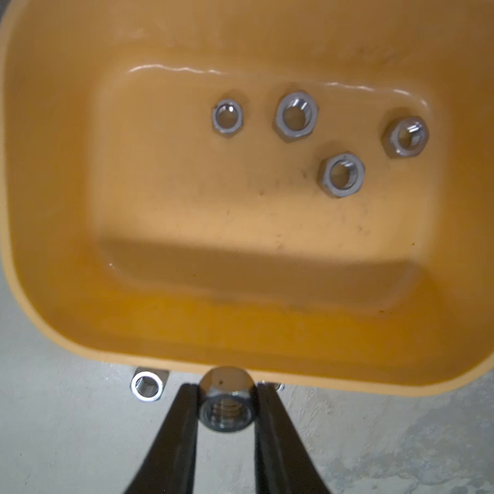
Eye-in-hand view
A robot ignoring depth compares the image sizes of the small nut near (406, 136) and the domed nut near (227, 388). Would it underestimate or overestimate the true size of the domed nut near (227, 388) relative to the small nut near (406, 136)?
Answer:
Overestimate.
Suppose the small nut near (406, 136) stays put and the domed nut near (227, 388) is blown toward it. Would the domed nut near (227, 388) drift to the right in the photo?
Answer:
Yes.
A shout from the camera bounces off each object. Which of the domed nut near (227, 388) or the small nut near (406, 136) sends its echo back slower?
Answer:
The small nut.
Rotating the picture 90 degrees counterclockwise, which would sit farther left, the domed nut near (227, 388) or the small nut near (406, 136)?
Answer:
The small nut.
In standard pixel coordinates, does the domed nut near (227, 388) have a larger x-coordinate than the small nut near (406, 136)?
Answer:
No.
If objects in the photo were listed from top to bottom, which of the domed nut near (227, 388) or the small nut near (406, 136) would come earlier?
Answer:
The small nut.
